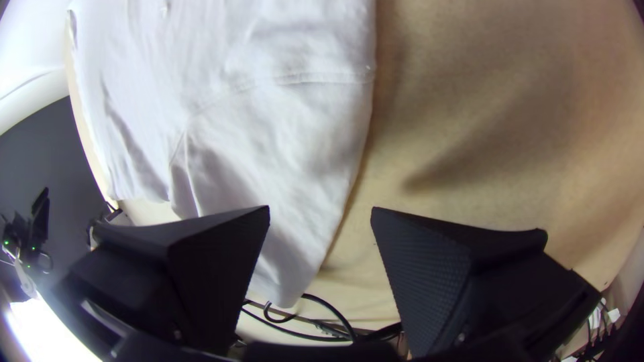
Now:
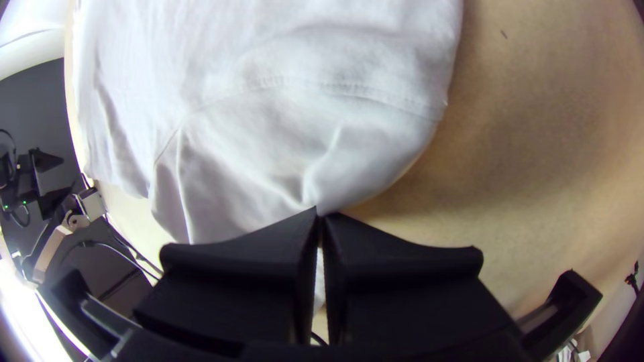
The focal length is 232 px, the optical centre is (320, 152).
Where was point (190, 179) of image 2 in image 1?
[196, 172]
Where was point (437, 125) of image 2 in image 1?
[378, 84]
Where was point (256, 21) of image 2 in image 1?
[226, 34]
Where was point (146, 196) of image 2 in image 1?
[167, 199]
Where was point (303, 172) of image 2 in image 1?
[282, 145]
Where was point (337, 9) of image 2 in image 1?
[280, 12]
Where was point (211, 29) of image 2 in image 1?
[195, 47]
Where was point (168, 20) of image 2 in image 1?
[160, 46]
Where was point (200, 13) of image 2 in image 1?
[184, 36]
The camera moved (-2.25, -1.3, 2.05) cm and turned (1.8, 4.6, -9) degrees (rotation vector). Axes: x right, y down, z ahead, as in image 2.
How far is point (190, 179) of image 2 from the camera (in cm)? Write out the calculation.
Same point in image 1: (196, 172)
Lens distortion: too large to triangulate
Depth by eye ≈ 12.7 cm
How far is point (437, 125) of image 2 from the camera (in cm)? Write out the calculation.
Same point in image 1: (378, 84)
Lens distortion: too large to triangulate
Depth by eye ≈ 7.9 cm
